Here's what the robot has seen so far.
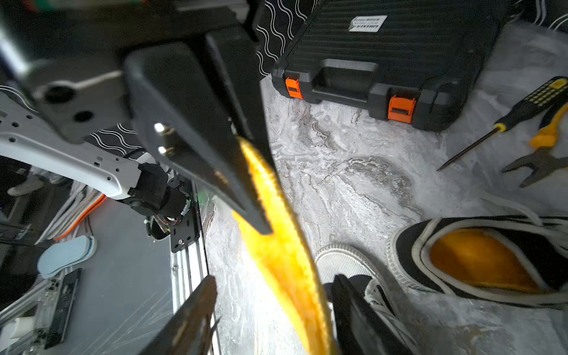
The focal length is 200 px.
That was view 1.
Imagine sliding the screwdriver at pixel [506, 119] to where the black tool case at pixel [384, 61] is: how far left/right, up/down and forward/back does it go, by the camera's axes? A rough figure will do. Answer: Left: 6 inches; up: 4 inches; forward: 2 inches.
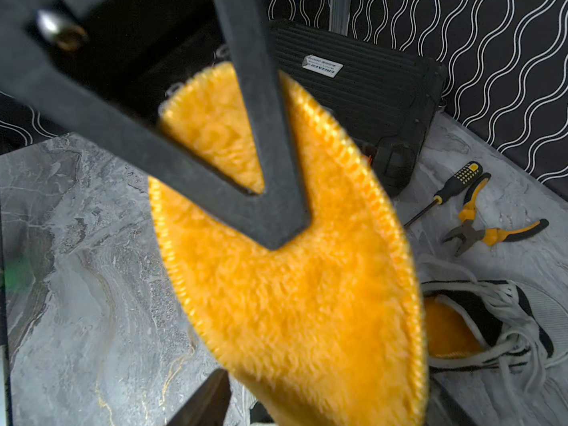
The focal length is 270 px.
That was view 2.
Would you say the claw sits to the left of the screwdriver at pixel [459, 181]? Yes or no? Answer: Yes.
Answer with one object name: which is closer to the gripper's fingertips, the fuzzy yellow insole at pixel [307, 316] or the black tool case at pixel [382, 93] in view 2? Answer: The fuzzy yellow insole.
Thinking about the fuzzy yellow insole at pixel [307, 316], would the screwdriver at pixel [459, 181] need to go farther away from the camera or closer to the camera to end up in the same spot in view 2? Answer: Closer.
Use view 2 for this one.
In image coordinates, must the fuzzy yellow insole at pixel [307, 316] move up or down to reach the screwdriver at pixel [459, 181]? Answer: Up.
